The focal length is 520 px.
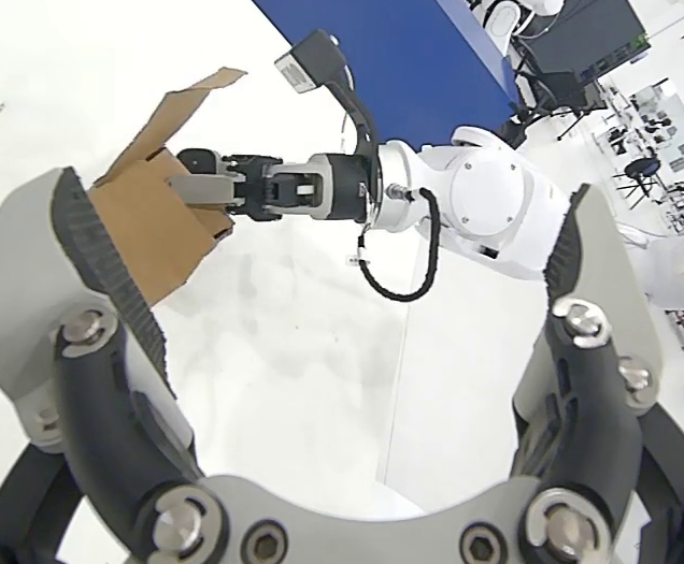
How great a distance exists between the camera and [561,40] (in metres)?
4.559

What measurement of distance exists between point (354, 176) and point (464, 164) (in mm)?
97

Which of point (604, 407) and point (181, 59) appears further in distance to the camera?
point (181, 59)

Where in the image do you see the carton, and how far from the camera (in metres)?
(152, 220), 0.366 metres

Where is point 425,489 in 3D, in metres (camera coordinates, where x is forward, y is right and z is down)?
(1.947, 0.297, 0.727)

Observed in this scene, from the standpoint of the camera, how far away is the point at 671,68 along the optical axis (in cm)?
561.3

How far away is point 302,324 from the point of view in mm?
526

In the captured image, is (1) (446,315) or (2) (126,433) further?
(1) (446,315)

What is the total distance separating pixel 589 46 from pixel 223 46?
5.122 metres

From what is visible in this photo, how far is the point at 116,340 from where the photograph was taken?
0.257 feet

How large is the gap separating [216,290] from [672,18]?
735.9cm

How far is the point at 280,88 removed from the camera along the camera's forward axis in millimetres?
653

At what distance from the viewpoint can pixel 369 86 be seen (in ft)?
3.734

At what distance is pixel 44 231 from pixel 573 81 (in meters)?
3.965

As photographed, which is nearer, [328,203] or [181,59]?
[328,203]

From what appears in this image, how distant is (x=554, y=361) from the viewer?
0.295 feet

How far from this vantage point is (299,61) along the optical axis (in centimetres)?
35.7

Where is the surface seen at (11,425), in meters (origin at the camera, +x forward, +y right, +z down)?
(0.317, -0.190, 0.082)
